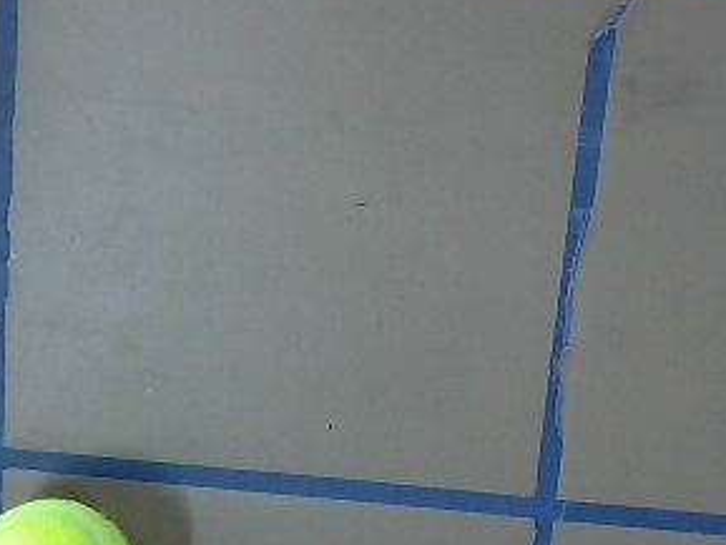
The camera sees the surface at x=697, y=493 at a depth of 50.9 cm.
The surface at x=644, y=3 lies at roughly 45.8 cm from the camera.
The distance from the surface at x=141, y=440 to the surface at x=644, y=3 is 28.6 cm.
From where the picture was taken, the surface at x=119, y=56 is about 48.9 cm away.
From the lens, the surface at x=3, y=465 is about 54.1 cm away.
